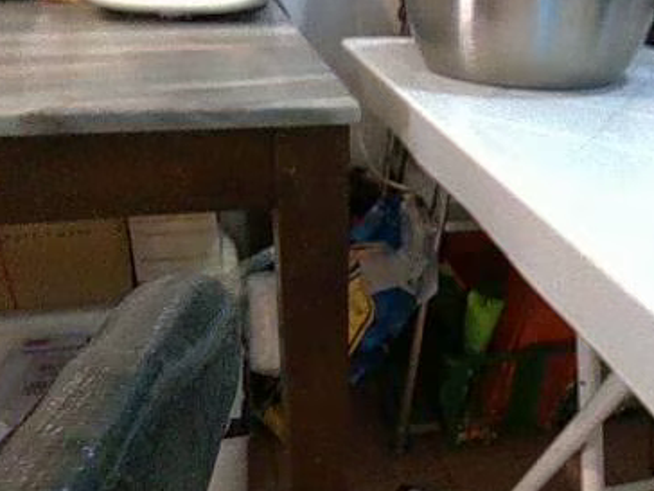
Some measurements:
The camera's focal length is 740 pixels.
Operator: Looking at this photo, what's the depth of the point at 35,124, in centimeters?
Robot: 54.8 centimeters.
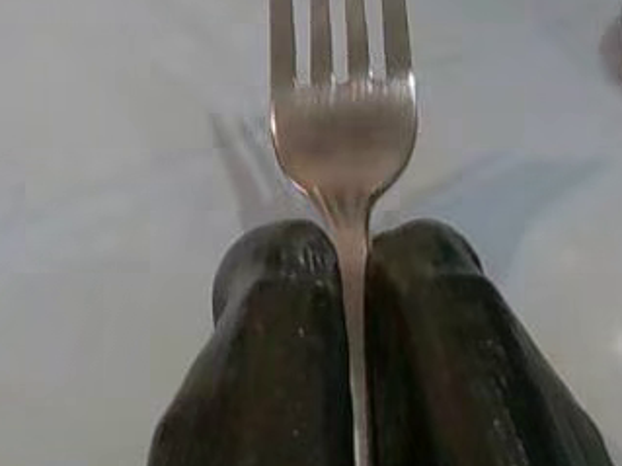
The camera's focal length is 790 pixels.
Operator: Looking at this photo, what's the depth of the point at 116,234, in centimeters?
Robot: 13.3 centimeters.
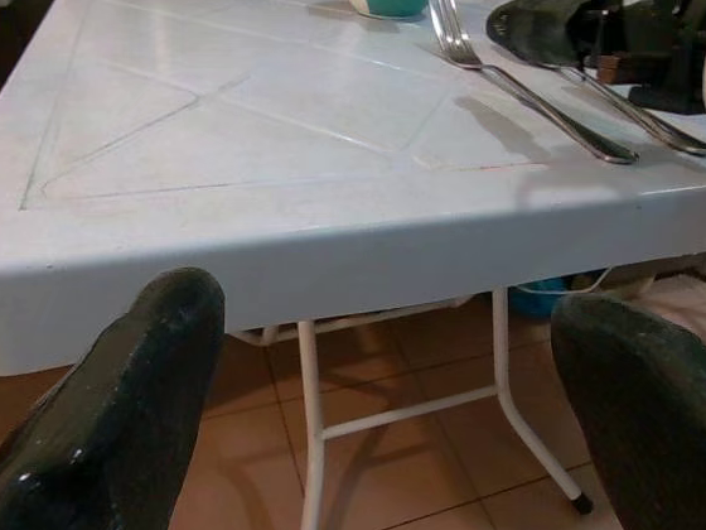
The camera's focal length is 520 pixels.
Operator: Looking at this photo, what's the depth of the point at 580,501, in centimeters?
Robot: 84.0 centimeters.
